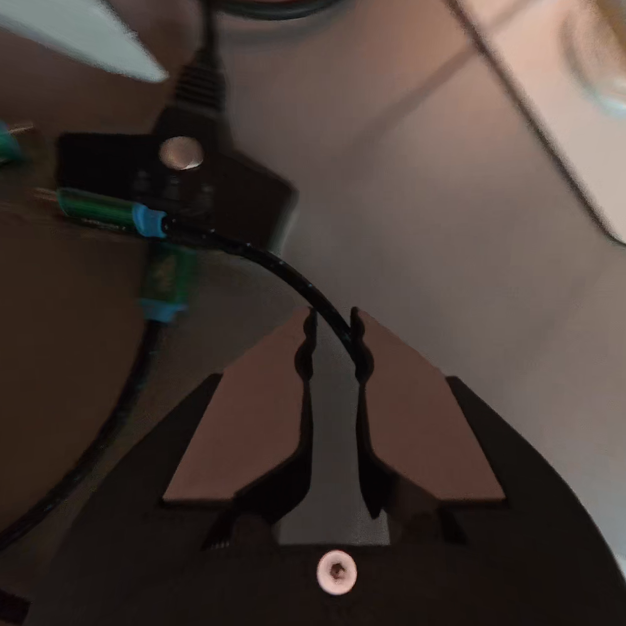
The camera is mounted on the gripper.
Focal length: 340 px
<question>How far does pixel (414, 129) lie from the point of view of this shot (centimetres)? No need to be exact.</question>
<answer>19 centimetres</answer>
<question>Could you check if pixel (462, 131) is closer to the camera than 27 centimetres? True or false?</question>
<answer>true</answer>
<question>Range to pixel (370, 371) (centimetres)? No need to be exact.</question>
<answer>10 centimetres</answer>
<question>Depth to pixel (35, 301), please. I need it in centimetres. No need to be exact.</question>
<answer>16 centimetres</answer>
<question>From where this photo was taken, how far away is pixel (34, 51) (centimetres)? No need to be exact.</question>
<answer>18 centimetres</answer>
